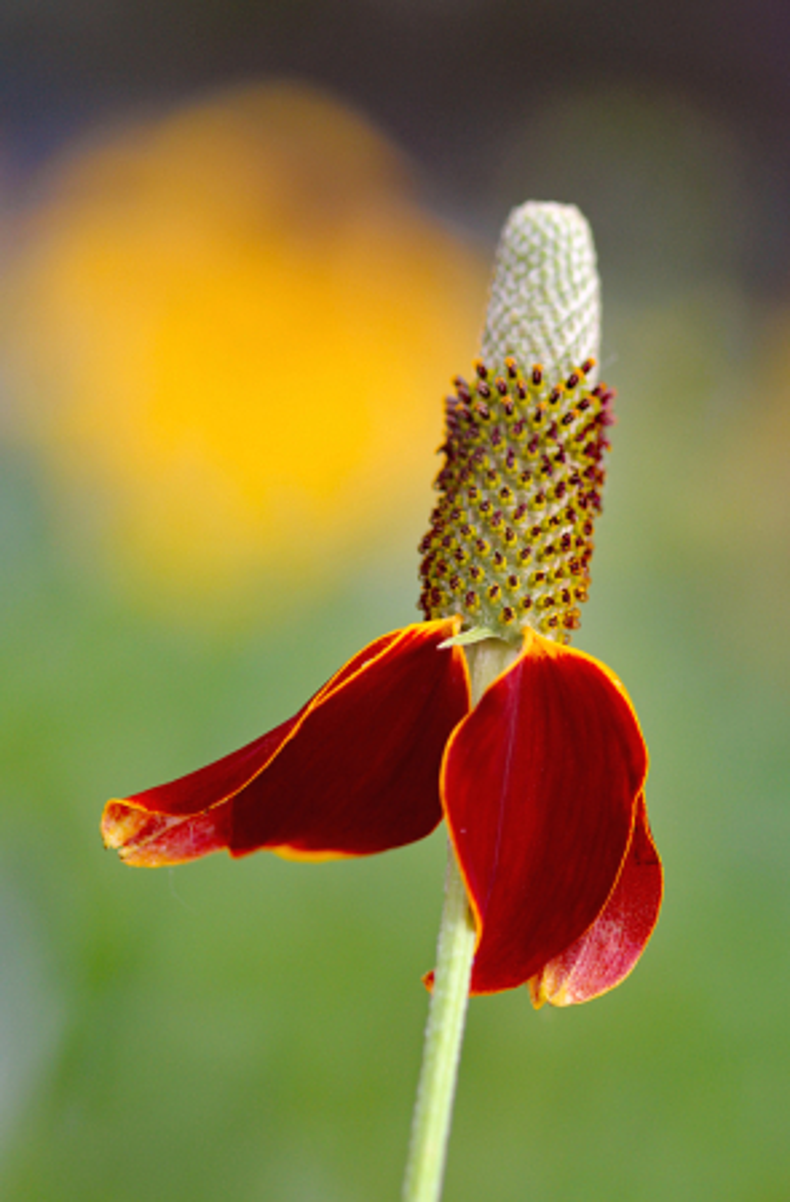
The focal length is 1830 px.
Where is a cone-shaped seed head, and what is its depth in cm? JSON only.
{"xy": [523, 440], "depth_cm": 11.9}
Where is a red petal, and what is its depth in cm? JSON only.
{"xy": [320, 766], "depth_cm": 11.7}
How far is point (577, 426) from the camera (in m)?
0.120
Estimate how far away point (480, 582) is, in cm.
11.7
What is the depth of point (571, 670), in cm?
11.2
